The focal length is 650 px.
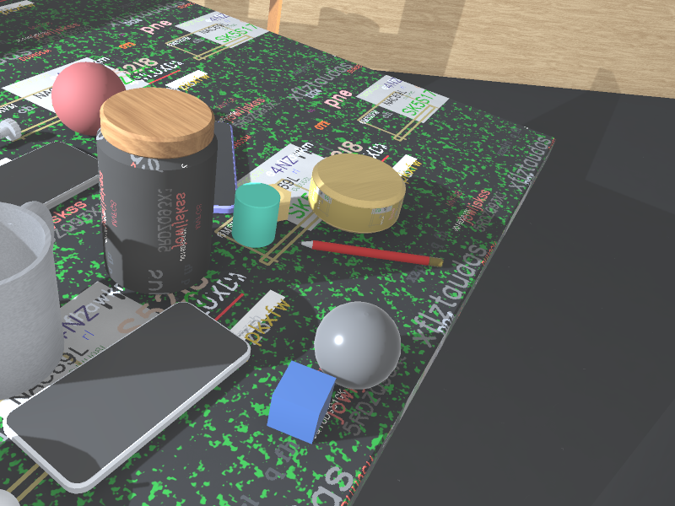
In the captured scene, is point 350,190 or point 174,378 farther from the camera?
point 350,190

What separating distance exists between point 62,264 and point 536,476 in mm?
1227

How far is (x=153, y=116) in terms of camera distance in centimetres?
40.6

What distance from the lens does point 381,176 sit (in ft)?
1.912

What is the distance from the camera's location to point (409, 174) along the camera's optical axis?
665 millimetres

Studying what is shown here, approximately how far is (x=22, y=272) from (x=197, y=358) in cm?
12.2

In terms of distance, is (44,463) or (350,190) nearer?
(44,463)

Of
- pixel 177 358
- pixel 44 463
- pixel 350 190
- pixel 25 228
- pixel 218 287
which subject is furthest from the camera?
pixel 350 190

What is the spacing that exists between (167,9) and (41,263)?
651 mm

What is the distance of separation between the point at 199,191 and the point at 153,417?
14.5cm

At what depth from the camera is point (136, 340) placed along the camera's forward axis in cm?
42.1

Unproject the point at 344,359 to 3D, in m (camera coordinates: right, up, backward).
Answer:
(0.004, -0.065, -0.398)

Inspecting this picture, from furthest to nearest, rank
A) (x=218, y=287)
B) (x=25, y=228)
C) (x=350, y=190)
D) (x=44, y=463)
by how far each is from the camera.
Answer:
(x=350, y=190)
(x=218, y=287)
(x=25, y=228)
(x=44, y=463)

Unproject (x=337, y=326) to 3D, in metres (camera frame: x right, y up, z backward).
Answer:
(0.000, -0.046, -0.403)

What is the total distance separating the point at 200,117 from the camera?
415 millimetres

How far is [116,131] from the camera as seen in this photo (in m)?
0.388

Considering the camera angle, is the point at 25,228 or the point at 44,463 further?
the point at 25,228

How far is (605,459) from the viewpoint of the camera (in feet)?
4.862

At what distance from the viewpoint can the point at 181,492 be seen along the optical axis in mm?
355

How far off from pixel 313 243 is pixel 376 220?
0.203ft

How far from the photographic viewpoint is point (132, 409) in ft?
1.247

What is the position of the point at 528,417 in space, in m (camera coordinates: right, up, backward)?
(0.454, -0.390, -1.540)

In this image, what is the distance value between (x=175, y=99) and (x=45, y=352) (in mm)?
179
